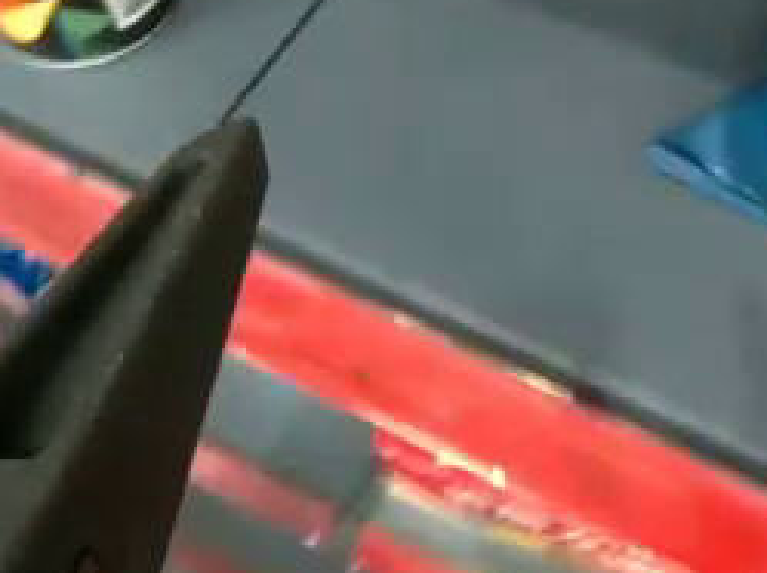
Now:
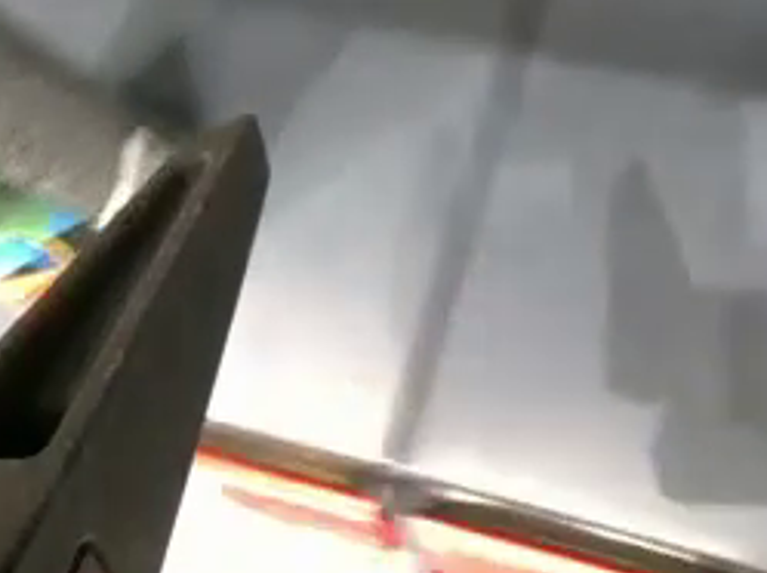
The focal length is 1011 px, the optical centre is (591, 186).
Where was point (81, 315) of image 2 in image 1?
on the gripper
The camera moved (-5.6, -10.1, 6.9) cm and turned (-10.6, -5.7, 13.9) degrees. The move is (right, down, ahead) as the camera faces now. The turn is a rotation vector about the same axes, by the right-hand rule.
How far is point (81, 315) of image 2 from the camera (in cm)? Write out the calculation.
Match in image 1: it moves with the camera, so can't triangulate
Estimated depth ≈ 9.0 cm
